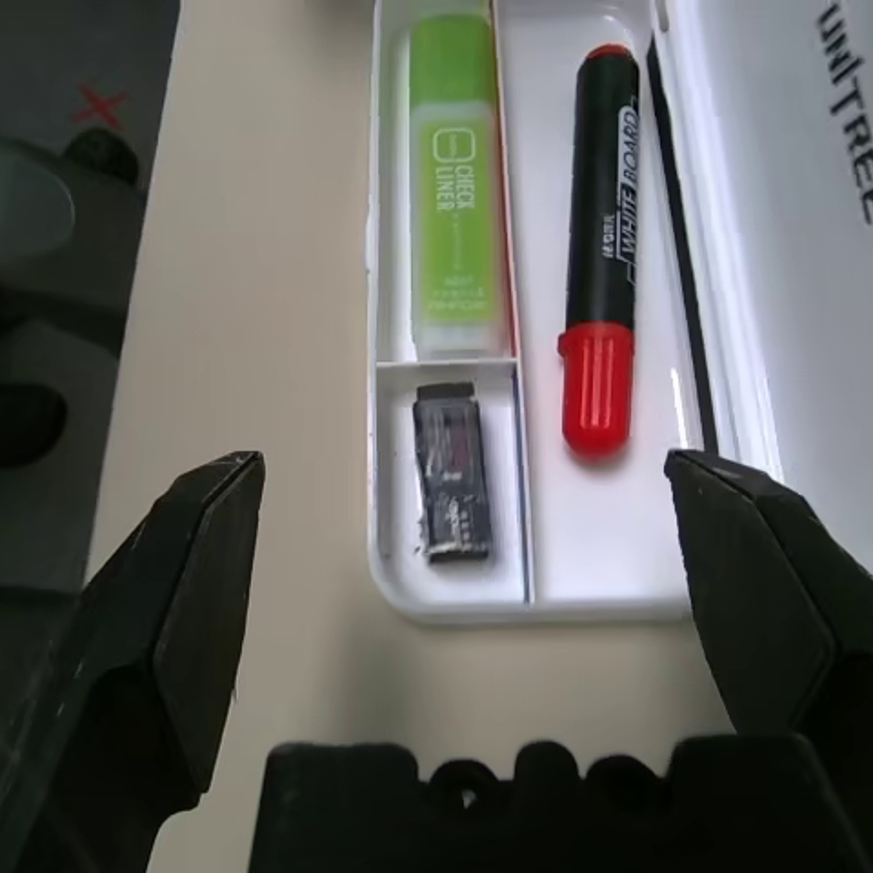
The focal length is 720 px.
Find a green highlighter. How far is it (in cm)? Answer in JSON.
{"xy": [453, 168], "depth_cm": 19.8}
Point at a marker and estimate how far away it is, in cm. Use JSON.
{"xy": [595, 346], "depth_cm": 17.7}
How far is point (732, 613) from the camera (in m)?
0.10
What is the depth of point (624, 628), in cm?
17.1
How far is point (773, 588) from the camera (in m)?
0.09
